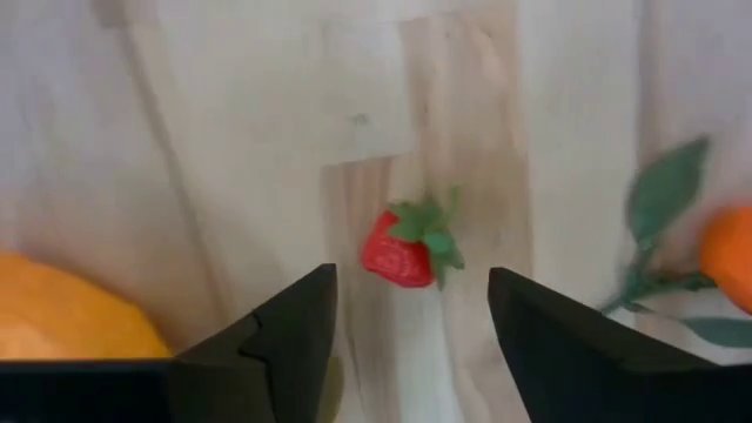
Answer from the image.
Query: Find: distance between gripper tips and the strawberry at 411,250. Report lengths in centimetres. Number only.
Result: 3.0
